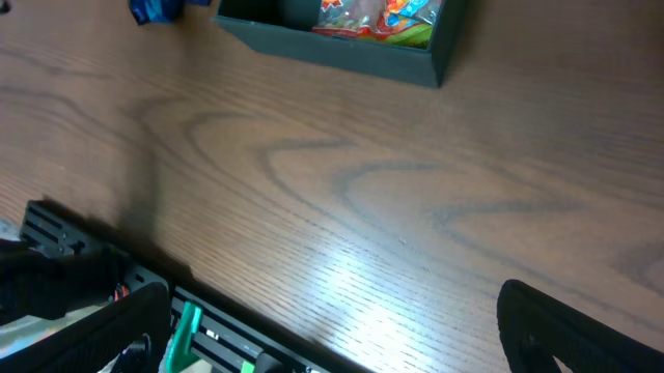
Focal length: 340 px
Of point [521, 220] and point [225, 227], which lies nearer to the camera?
point [521, 220]
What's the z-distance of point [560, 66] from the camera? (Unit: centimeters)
26.8 cm
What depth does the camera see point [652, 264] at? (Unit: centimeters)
24.2 cm
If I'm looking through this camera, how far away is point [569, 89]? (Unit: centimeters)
26.6 cm
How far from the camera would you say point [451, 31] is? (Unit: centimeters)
27.0 cm
